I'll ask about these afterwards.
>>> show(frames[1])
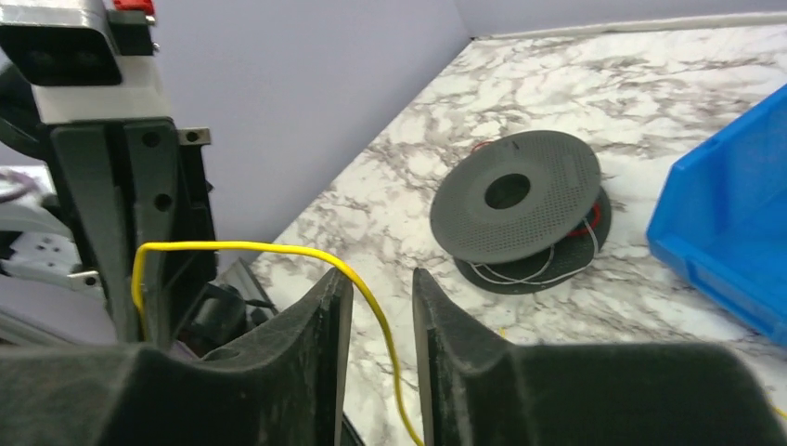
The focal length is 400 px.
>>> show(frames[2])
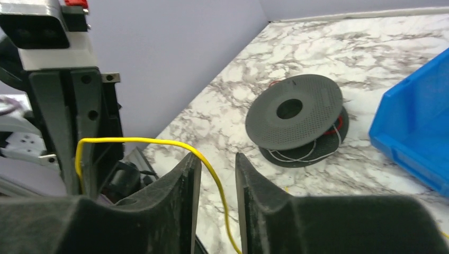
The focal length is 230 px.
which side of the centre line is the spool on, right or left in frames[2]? right
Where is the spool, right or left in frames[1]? right
